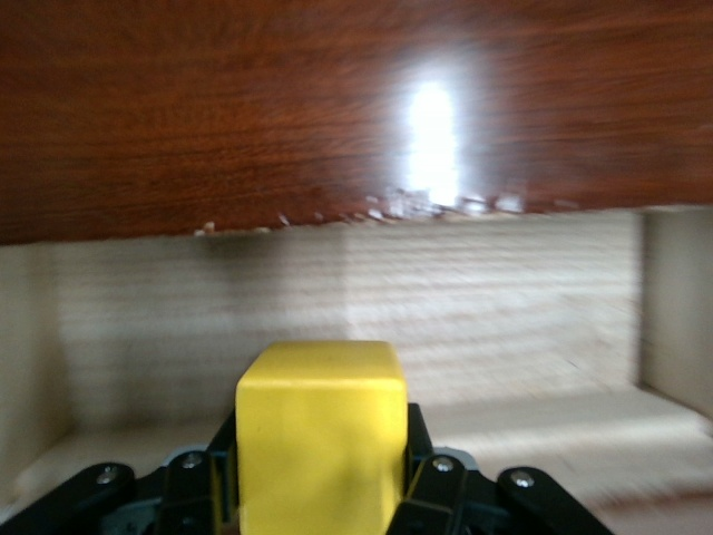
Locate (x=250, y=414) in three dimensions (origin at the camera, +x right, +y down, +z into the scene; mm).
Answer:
(-32, 43, 127)

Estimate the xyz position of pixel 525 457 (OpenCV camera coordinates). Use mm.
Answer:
(73, 83, 189)

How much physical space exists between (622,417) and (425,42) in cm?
19.3

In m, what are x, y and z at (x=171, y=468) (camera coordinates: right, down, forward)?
(-0.049, 0.052, 0.111)

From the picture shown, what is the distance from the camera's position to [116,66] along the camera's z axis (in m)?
0.119

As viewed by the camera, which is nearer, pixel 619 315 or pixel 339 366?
pixel 339 366

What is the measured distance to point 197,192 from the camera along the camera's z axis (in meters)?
0.123

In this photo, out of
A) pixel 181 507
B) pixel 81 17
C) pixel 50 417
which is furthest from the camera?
pixel 50 417

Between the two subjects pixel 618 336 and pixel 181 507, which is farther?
pixel 618 336

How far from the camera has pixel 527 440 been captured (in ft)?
0.641

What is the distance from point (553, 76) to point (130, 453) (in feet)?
0.731

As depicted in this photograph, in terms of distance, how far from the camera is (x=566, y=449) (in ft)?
0.631

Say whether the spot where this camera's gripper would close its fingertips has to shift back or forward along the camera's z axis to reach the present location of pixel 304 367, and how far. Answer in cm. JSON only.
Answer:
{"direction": "back", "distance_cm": 2.4}

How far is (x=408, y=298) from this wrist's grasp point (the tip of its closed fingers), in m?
0.081

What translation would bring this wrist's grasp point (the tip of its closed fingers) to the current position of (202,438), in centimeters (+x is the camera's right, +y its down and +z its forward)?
(-6.3, 2.0, 3.9)

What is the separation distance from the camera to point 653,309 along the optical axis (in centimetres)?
23.0

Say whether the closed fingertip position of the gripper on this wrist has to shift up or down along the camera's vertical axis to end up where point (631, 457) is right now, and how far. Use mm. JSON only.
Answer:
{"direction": "down", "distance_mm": 22}

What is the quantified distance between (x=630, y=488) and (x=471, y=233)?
0.420 ft

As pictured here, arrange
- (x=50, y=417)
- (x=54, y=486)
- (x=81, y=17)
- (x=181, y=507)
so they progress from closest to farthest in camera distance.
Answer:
(x=181, y=507) → (x=81, y=17) → (x=54, y=486) → (x=50, y=417)

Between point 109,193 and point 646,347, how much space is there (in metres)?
0.262

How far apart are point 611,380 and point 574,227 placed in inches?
3.42

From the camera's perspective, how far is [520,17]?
0.424ft

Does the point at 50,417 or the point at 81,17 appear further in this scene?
the point at 50,417

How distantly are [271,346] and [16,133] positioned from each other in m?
0.104

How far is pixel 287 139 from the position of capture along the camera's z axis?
0.410ft

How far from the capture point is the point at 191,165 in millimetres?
123

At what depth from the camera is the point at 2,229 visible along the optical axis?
0.119 meters
